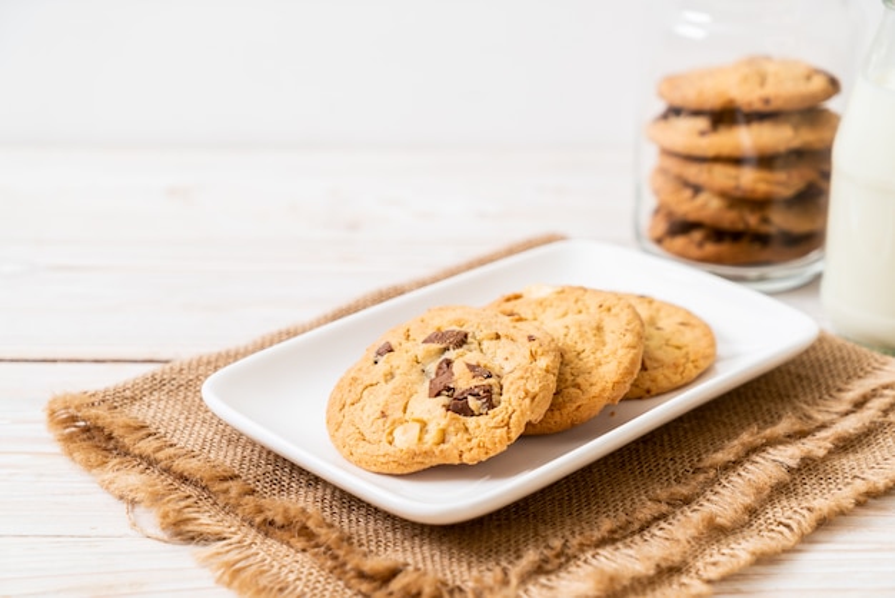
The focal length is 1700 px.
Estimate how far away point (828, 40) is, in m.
0.709
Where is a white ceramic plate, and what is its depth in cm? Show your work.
Position in the image: (529, 464)
Edge pixels: (220, 417), (808, 318)
Size in the image = sqrt((808 - 220)^2 + (417 - 318)^2) = 596 px
Physical size: about 20.0 cm
Distance = focal length * physical size / size in the image = 1700 * 20.0 / 596 = 57.0 cm
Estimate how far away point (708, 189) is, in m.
0.686
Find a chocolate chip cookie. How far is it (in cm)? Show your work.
Position in the image: (443, 389)
Edge pixels: (329, 432), (558, 349)
Size in the image = sqrt((558 - 329)^2 + (432 - 349)^2) = 244 px
Physical size: about 7.6 cm
Distance = focal length * physical size / size in the image = 1700 * 7.6 / 244 = 53.0 cm
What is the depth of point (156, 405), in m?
0.578
